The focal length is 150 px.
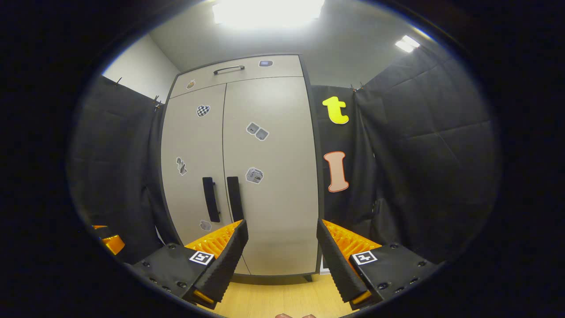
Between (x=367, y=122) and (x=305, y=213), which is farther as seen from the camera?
(x=367, y=122)

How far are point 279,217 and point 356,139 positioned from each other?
938 mm

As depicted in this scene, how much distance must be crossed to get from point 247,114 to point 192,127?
180 mm

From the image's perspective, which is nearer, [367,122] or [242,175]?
[242,175]

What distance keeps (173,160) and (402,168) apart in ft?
3.655

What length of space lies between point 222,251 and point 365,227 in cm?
117.4

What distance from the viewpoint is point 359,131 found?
0.992m

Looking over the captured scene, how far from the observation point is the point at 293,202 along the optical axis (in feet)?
1.181

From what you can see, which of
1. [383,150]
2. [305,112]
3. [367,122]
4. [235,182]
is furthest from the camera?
[367,122]

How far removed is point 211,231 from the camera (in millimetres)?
349

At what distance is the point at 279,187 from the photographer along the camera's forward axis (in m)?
0.361

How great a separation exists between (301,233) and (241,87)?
0.526m

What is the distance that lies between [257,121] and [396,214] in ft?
3.438

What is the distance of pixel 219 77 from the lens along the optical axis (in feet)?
1.226

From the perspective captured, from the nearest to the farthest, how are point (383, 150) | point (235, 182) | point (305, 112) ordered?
point (235, 182) → point (305, 112) → point (383, 150)

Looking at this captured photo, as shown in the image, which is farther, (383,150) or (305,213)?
(383,150)

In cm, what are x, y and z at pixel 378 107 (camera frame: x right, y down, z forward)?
(68.1, -44.0, 77.4)

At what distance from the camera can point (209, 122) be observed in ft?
1.192

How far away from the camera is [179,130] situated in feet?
1.170

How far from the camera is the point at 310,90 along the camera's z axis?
37.1 centimetres

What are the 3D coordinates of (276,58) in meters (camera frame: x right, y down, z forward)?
(-0.026, -0.434, 0.390)

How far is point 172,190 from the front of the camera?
346mm

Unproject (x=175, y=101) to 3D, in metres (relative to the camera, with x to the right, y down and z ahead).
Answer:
(-0.391, -0.249, 0.361)
